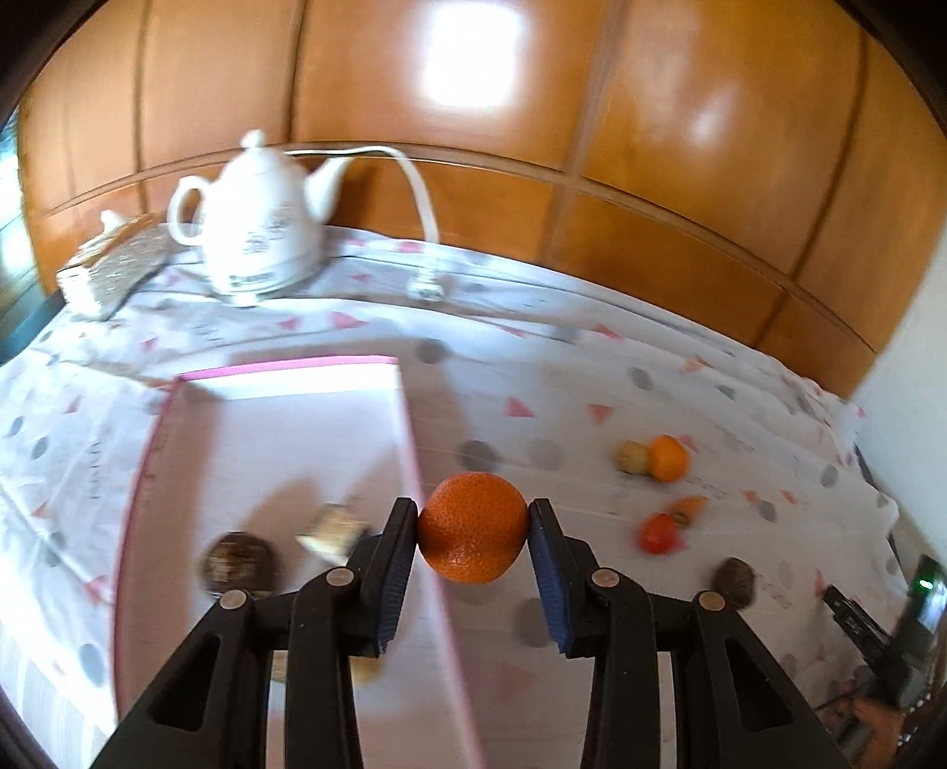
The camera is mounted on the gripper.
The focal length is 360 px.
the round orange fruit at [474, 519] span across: 0.032 m
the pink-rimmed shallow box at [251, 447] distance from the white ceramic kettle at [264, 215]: 0.239 m
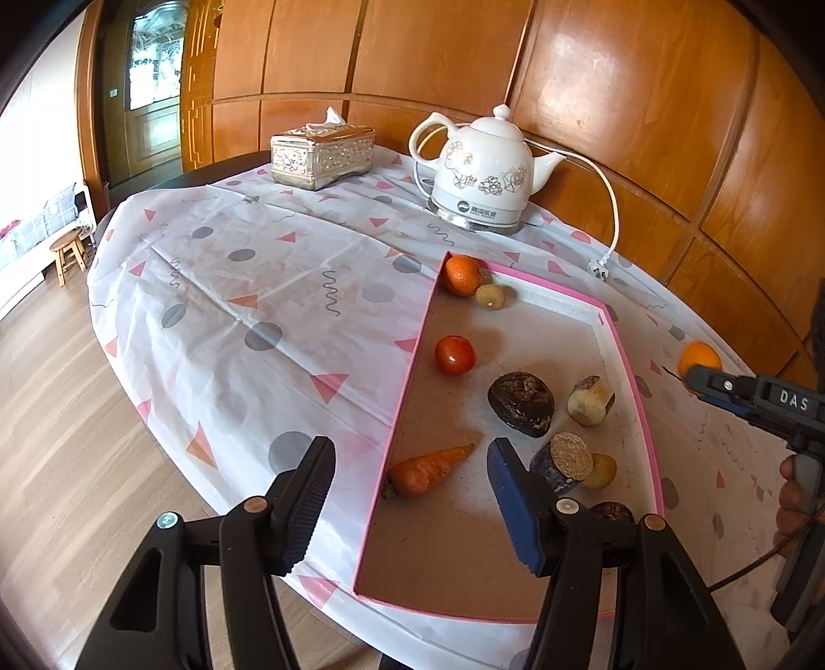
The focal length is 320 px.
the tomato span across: 0.028 m
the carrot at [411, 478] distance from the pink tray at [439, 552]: 0.045 m
